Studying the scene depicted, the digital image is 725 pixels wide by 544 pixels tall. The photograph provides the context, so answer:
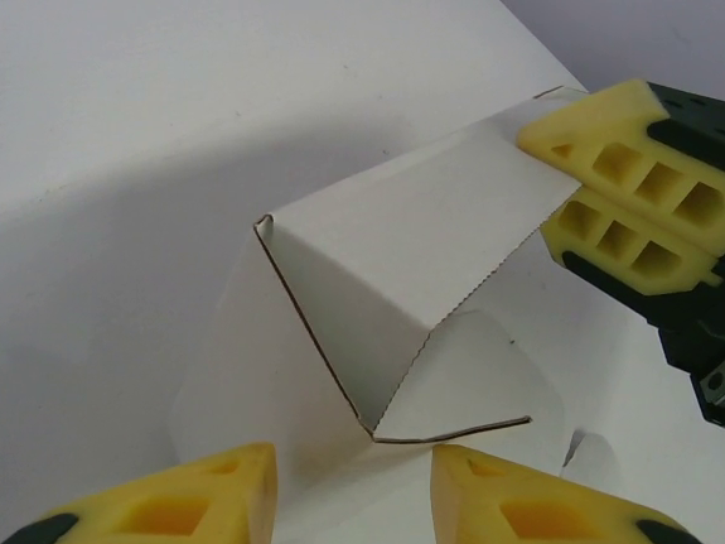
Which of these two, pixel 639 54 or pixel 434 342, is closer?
pixel 434 342

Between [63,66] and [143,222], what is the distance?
88 mm

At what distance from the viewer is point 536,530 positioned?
0.234 feet

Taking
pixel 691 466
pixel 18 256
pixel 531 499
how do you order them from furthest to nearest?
1. pixel 691 466
2. pixel 18 256
3. pixel 531 499

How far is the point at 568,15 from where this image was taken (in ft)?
1.882

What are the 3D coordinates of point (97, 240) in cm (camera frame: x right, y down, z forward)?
(-10.3, -1.2, 18.7)

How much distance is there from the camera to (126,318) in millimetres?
178

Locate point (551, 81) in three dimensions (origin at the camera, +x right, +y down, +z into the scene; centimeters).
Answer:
(19.9, -20.0, 52.9)

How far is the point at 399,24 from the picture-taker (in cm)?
41.3

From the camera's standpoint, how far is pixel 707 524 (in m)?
0.292

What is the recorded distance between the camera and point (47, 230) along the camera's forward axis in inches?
7.05

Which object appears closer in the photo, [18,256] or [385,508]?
[18,256]

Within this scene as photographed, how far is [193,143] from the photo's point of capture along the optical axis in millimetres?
237

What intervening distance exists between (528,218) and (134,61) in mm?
219

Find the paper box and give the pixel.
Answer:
[373,259]

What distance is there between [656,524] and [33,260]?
0.632 ft

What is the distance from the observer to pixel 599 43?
1.872 feet

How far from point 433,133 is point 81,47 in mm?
221
